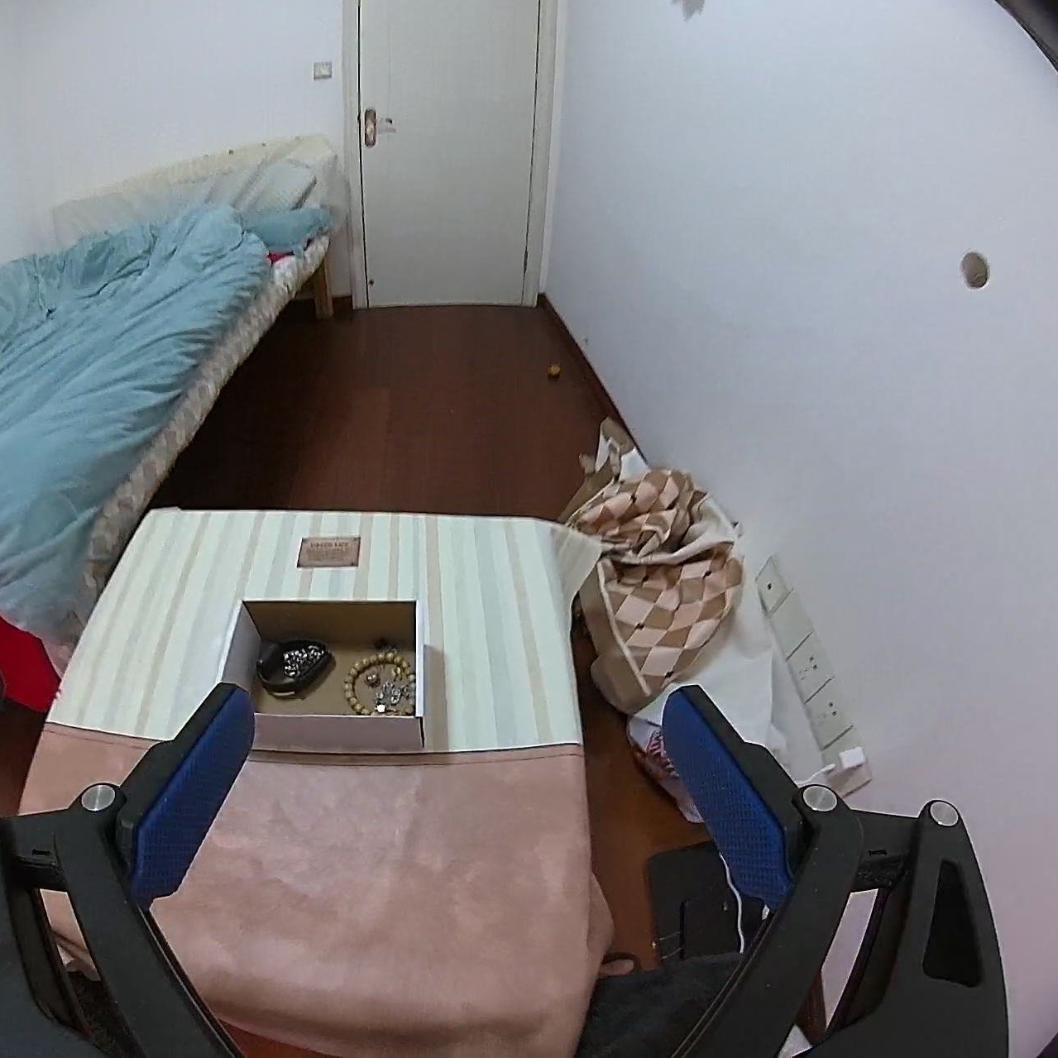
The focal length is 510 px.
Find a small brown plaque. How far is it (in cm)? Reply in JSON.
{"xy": [316, 552], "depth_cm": 60.2}
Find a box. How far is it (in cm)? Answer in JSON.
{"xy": [316, 720], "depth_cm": 38.7}
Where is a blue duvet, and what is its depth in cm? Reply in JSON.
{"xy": [63, 365], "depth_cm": 74.7}
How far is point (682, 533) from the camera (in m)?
0.958
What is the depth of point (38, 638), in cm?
52.7
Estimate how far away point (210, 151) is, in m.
1.618
